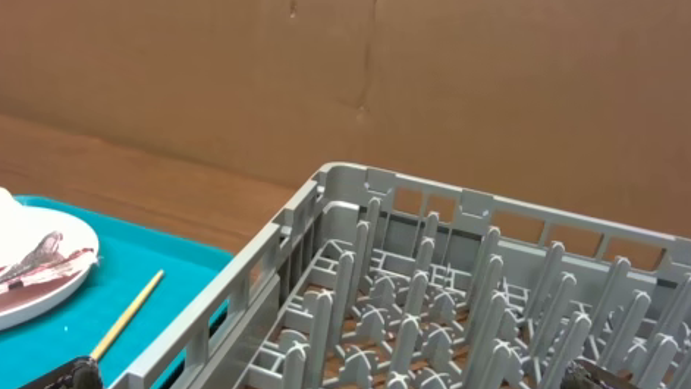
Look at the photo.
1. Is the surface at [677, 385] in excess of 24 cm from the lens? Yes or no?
yes
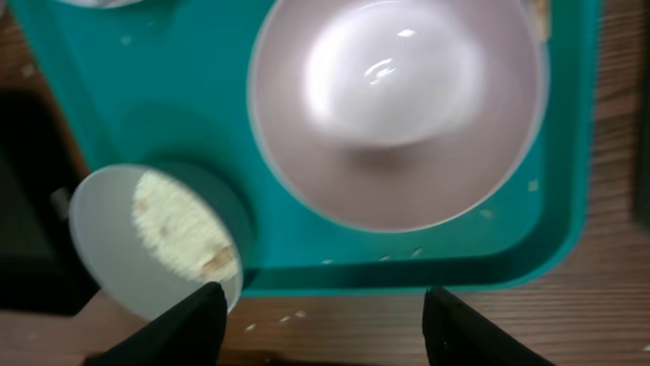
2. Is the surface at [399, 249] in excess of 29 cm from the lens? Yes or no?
no
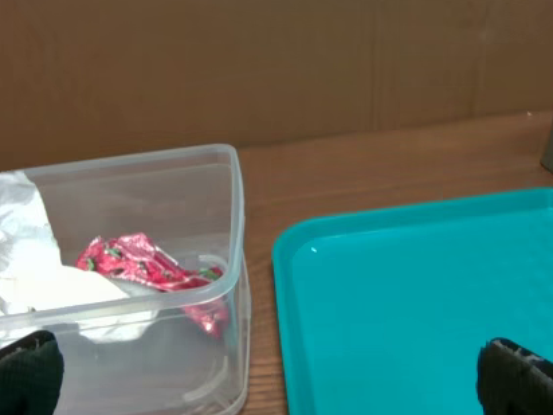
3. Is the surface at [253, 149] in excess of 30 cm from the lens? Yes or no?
yes
